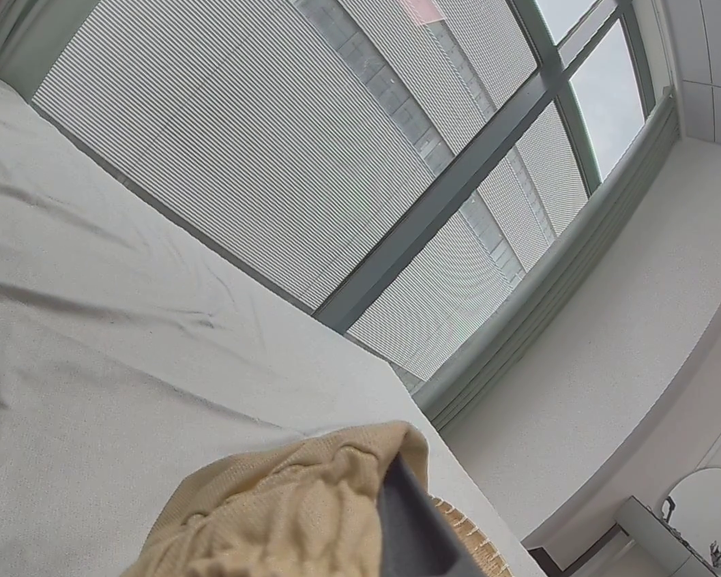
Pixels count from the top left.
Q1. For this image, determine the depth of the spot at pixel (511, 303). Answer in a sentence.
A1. The spot at pixel (511, 303) has a depth from the camera of 1.80 m.

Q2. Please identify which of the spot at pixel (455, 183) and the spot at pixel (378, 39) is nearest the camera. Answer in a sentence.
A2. Comparing how far the spot at pixel (455, 183) and the spot at pixel (378, 39) are from the camera, the nearer is the spot at pixel (378, 39).

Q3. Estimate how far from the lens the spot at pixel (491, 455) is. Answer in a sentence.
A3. In camera coordinates, the spot at pixel (491, 455) has a depth of 1.80 m.

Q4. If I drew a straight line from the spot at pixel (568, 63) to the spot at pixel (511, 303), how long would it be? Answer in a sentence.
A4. As the crow flies, the spot at pixel (568, 63) to the spot at pixel (511, 303) is 1.24 m.

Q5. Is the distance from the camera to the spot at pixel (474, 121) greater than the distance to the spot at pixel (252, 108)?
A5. yes

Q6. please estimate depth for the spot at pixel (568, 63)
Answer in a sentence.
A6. From the viewpoint of this photo, the spot at pixel (568, 63) is 1.34 m away.

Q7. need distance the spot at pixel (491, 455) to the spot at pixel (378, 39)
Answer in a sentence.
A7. The direct distance between the spot at pixel (491, 455) and the spot at pixel (378, 39) works out to 2.05 m.

